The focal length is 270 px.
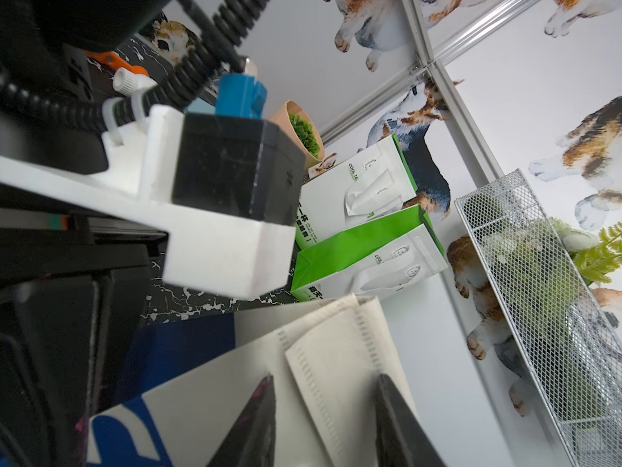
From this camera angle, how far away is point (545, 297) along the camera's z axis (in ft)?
1.218

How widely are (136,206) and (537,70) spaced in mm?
779

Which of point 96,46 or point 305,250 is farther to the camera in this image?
point 305,250

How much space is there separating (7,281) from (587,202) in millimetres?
699

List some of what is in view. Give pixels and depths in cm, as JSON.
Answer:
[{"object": "cream folded wall", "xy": [328, 345], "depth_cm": 9.1}]

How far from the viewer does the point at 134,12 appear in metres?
0.090

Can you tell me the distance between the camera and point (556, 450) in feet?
1.365

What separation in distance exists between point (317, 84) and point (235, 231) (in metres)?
0.701

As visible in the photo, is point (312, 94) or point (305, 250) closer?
point (305, 250)

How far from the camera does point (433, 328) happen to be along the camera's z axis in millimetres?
555

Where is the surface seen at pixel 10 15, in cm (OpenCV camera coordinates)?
(-8.4, -5.7, 8.2)

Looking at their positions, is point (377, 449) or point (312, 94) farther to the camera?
point (312, 94)

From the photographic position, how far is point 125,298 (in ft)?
0.382

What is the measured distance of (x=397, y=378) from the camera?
0.321ft

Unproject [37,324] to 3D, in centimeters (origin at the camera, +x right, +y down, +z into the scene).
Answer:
(-8.0, 2.5, 8.6)

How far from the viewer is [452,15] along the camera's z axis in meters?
0.603

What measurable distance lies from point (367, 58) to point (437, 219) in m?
0.393

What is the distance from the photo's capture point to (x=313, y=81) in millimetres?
669
